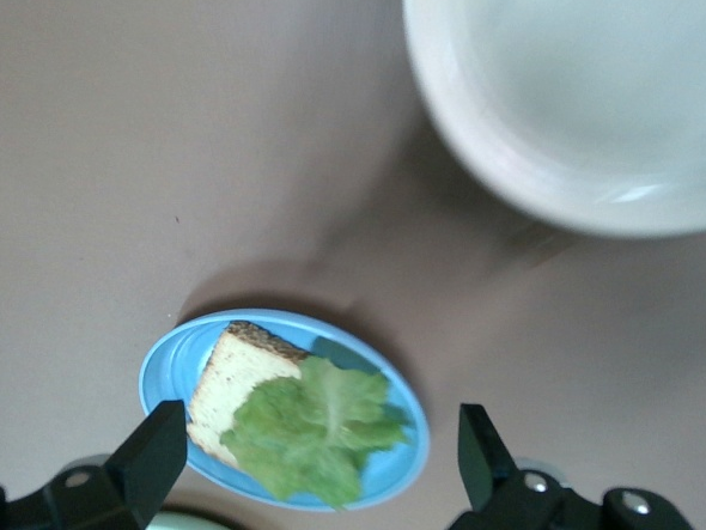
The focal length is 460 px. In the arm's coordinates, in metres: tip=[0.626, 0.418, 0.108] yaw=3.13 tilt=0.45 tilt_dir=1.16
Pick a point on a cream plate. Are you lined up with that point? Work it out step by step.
Cream plate: at (571, 74)
Where the gripper would land: (372, 250)
Offset right in the image: about 0.084 m
Offset up in the image: about 0.098 m
Image right, in the arm's axes = (cos(yaw), sin(yaw)) = (cos(3.13), sin(3.13)) = (-1.000, 0.012)
Image up, in the arm's axes = (-sin(yaw), cos(yaw)) = (-0.012, -1.000)
Move = offset right * image right + offset up * image up = 0.084 * (-1.000, 0.012) + 0.098 * (-0.012, -1.000) = (-0.085, -0.097) m
Target = tip + move = (0.626, 0.418) + (-0.085, -0.097) = (0.541, 0.321) m
Distance to move = sqrt((-0.085)^2 + (-0.097)^2) = 0.129 m
Lined up (within 0.02 m)? 0.129 >= 0.02, so no
